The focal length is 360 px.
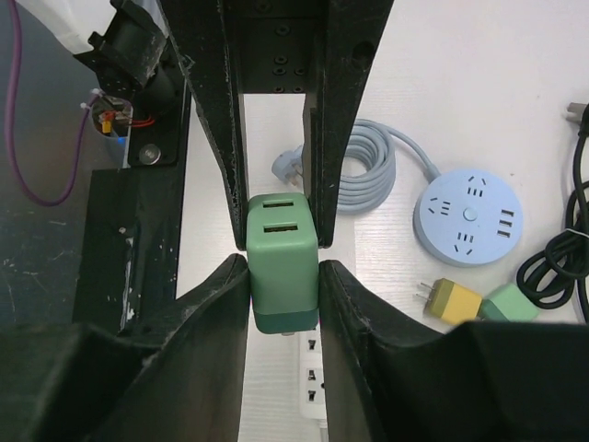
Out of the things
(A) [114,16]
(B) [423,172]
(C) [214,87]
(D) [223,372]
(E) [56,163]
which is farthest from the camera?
(E) [56,163]

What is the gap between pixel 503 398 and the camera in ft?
0.10

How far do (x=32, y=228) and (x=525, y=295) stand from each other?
60.8 centimetres

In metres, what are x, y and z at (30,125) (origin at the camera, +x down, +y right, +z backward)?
(-0.137, -0.386, -0.528)

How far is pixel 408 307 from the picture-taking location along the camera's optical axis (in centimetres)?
40.2

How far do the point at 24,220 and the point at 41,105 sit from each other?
0.18 m

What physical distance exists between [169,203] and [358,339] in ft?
1.43

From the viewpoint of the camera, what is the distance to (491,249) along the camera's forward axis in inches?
14.91

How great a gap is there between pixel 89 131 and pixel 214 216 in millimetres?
235

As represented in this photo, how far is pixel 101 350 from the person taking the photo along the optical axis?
40 millimetres

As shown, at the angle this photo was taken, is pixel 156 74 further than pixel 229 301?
Yes

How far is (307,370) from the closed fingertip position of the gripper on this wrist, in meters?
0.26

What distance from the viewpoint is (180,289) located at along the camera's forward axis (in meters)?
0.44

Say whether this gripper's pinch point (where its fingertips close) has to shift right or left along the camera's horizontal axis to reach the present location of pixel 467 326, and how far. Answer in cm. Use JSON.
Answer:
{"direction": "right", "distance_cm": 2.0}

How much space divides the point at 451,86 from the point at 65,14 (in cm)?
43.7

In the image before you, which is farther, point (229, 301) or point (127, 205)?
point (127, 205)

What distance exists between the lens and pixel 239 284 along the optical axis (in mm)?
119

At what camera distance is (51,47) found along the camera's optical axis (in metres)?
0.56

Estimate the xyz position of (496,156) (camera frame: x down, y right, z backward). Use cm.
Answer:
(-7.5, 24.6, -43.1)

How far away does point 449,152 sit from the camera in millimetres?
439

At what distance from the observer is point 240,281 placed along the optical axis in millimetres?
119

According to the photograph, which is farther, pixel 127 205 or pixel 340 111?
pixel 127 205

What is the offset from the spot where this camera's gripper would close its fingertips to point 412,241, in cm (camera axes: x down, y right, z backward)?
(0.9, 14.3, -27.0)

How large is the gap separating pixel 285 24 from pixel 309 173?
0.06 m

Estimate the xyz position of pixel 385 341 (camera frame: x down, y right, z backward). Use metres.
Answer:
(0.021, 0.016, -0.062)

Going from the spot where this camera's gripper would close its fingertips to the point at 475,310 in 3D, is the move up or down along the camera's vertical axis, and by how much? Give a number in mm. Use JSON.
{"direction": "down", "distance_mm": 76}

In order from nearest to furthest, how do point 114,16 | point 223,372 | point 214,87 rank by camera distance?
point 223,372 → point 214,87 → point 114,16
